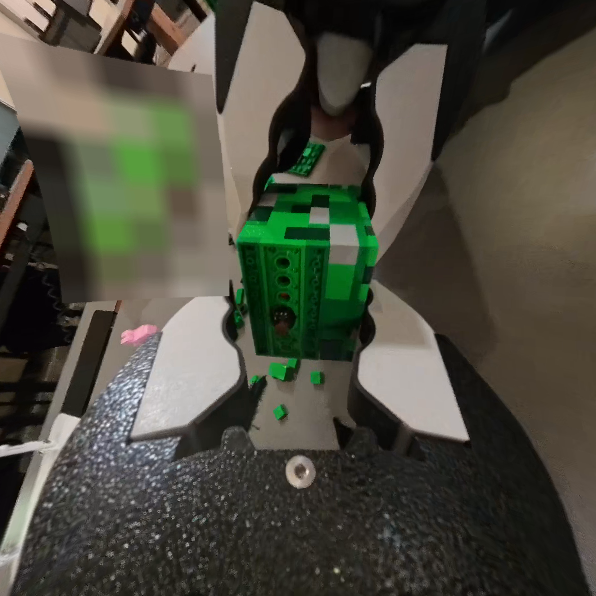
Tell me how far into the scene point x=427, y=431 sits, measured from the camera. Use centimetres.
~6.0 centimetres
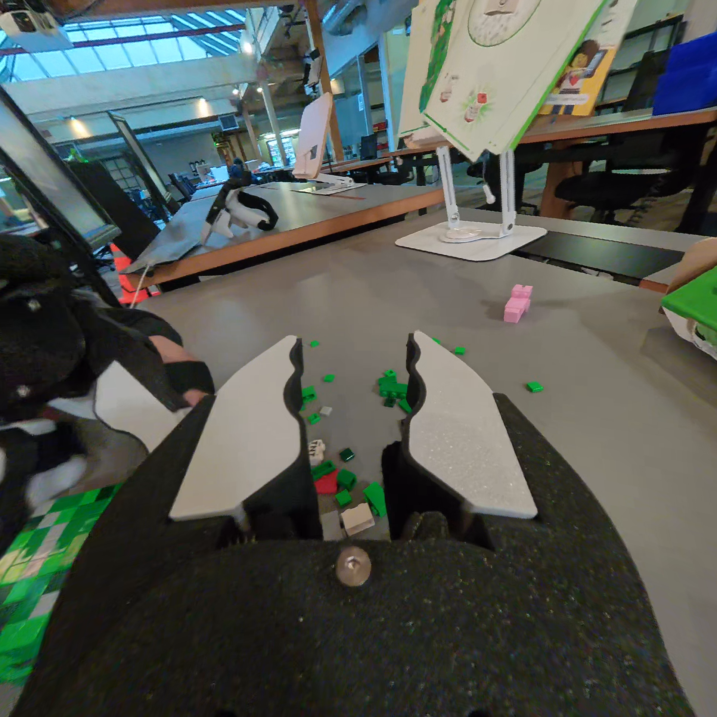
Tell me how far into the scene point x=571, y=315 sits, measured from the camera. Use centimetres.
~29.8 centimetres
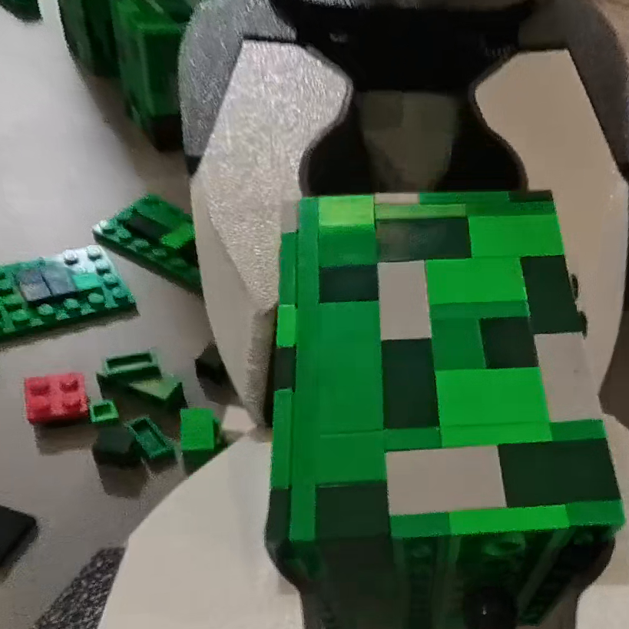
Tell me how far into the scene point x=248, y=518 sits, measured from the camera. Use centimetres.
~9.5 centimetres
